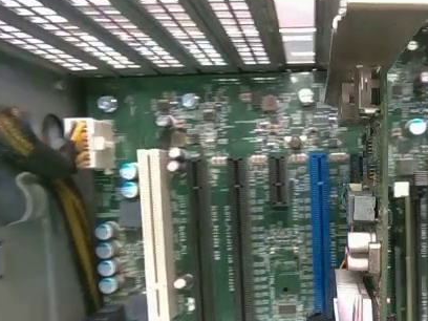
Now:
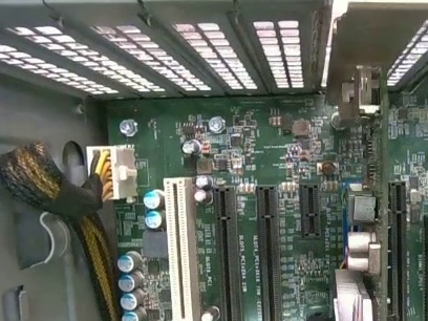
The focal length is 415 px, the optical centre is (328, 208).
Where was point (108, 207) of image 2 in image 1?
[87, 177]
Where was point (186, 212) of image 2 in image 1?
[159, 182]
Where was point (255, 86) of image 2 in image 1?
[226, 64]
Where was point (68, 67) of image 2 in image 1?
[43, 38]
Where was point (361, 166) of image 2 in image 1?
[327, 139]
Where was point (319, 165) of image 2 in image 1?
[287, 138]
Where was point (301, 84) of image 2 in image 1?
[267, 61]
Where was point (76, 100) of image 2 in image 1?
[55, 76]
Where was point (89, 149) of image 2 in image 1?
[67, 120]
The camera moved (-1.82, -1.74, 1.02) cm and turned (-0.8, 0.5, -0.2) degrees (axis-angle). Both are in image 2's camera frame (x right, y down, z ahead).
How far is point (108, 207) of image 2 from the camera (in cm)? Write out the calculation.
Same point in image 1: (87, 177)
Lens distortion: small
Without the rotation = (87, 177) rotated by (0.8, -0.5, 0.2) degrees = (82, 170)
Disparity in y = 170 - 207 = -37 px
Pixels from centre = 170 - 208 = -38 px
Depth = (focal length * move down - pixels from centre * move ahead) / disparity = (415 * (-1.74) - (-38) * 1.02) / (-37) = (-722.1 - (-38.76)) / (-37) = -683.34 / (-37) = 18.5 cm
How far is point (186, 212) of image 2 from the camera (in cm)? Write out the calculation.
Same point in image 1: (159, 182)
Lens distortion: small
Without the rotation = (159, 182) rotated by (0.8, -0.5, 0.2) degrees = (155, 175)
Disparity in y = 175 - 212 = -37 px
Pixels from centre = 175 - 208 = -33 px
Depth = (focal length * move down - pixels from centre * move ahead) / disparity = (415 * (-1.74) - (-33) * 1.02) / (-37) = (-722.1 - (-33.66)) / (-37) = -688.44 / (-37) = 18.6 cm
